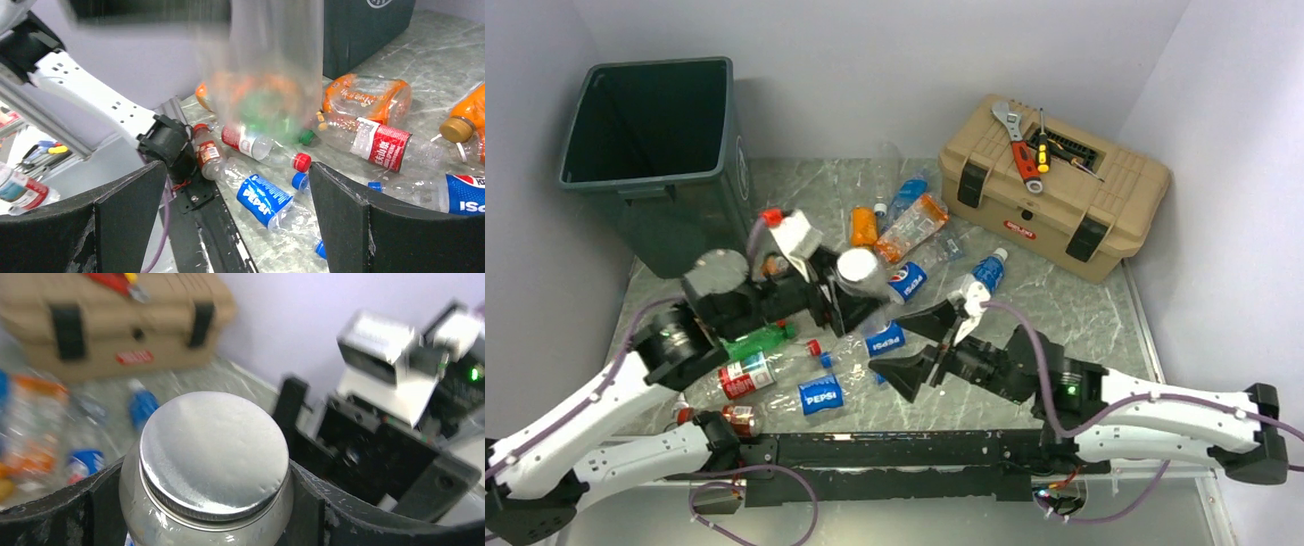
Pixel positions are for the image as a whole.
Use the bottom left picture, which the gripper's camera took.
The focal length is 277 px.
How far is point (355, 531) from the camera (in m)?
0.06
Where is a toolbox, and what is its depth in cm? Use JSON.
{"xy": [110, 325], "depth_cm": 50.0}
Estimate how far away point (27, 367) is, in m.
0.60
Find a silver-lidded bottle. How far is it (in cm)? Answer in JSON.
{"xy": [213, 458], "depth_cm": 9.7}
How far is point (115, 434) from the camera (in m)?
0.56
